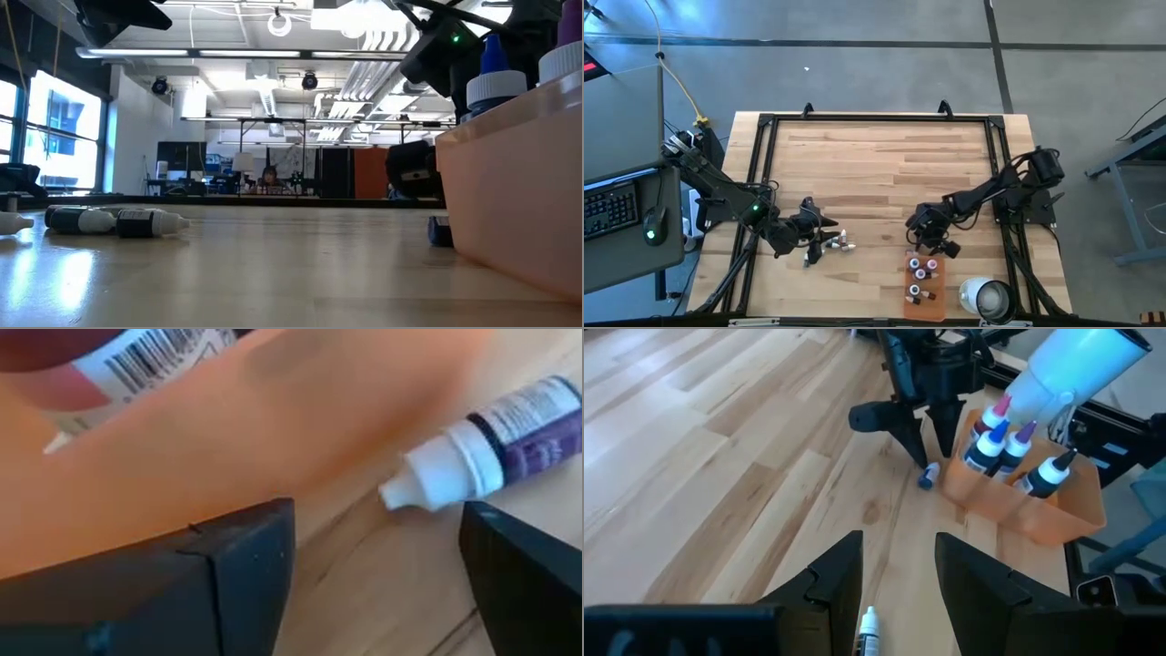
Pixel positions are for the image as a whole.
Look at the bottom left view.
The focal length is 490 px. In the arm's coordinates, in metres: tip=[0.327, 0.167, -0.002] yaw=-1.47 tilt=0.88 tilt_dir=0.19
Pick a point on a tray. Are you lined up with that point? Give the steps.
Tray: at (345, 332)
Spot straight below the gripper: (387, 528)
Error right in the image ~ -0.005 m
Error up in the image ~ 0.013 m
Image right, in the arm's axes = (cos(yaw), sin(yaw)) = (cos(-1.47), sin(-1.47)) = (0.101, -0.995)
Image up, in the arm's axes = (-sin(yaw), cos(yaw)) = (0.995, 0.101)
Move = error right * image right + error up * image up = -0.005 * (0.101, -0.995) + 0.013 * (0.995, 0.101) = (0.012, 0.006) m
Goal = tip + move = (0.327, 0.167) + (0.012, 0.006) = (0.339, 0.173) m
Distance to move = sqrt(0.012**2 + 0.006**2) = 0.013 m
Lined up (within 0.02 m)? 0.013 < 0.02, so yes
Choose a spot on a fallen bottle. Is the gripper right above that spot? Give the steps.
Fallen bottle: at (494, 448)
Spot straight below the gripper: (387, 528)
Error right in the image ~ 0.023 m
Error up in the image ~ 0.011 m
Image right, in the arm's axes = (cos(yaw), sin(yaw)) = (cos(-1.47), sin(-1.47)) = (0.101, -0.995)
Image up, in the arm's axes = (-sin(yaw), cos(yaw)) = (0.995, 0.101)
Move = error right * image right + error up * image up = 0.023 * (0.101, -0.995) + 0.011 * (0.995, 0.101) = (0.013, -0.022) m
Goal = tip + move = (0.327, 0.167) + (0.013, -0.022) = (0.340, 0.145) m
Distance to move = sqrt(0.013**2 + (-0.022)**2) = 0.026 m
Lined up (within 0.02 m)? 0.026 >= 0.02, so no
